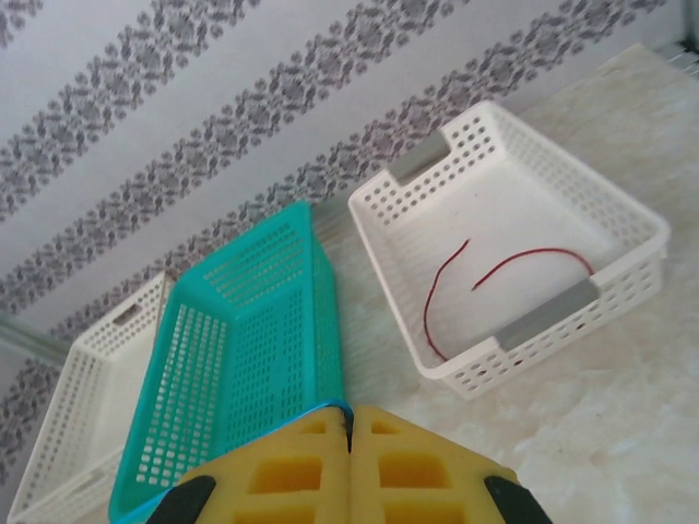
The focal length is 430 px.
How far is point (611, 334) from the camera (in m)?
0.355
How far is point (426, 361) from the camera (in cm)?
35.9
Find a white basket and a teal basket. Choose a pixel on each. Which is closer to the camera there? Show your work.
White basket: at (506, 190), depth ~ 51.5 cm
Teal basket: at (246, 357), depth ~ 61.3 cm
Comparison: 51.5 < 61.3
Closer: white basket
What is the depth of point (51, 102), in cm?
55.5
